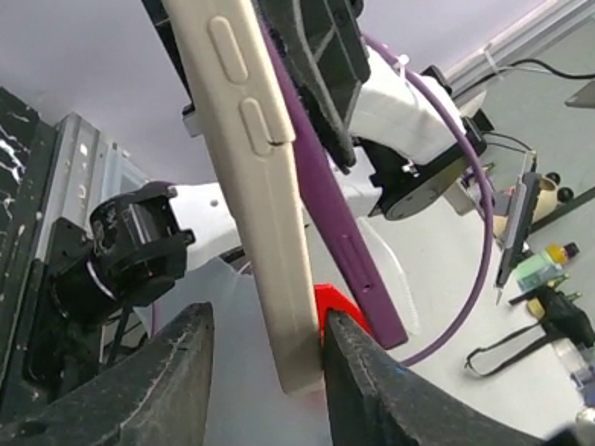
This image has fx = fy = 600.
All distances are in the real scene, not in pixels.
1. What is the distance between pixel column 184, row 149 and pixel column 502, row 312, measured point to point? Answer in a sentence.
distance from pixel column 184, row 149 to pixel column 502, row 312 is roughly 1.95 metres
2. Give the 3D distance separating pixel column 350, row 192 and pixel column 530, row 268. Answer in a sentence.
The distance of pixel column 350, row 192 from pixel column 530, row 268 is about 2.17 metres.
3. Is the gap between the camera and pixel column 184, row 149 smaller than 0.4 metres?
No.
4. I'd like the distance from the camera to pixel column 566, row 270. Tell me briefly.
Pixel column 566, row 270 is at a depth of 2.62 metres.
5. Please determine how far apart pixel column 566, row 270 and pixel column 510, row 364 are. Answer in a sentence.
Between pixel column 566, row 270 and pixel column 510, row 364, the distance is 0.59 metres.
6. Tell me the distance from the viewpoint to pixel column 247, row 116. Tell me briefly.
The depth of pixel column 247, row 116 is 0.11 metres.
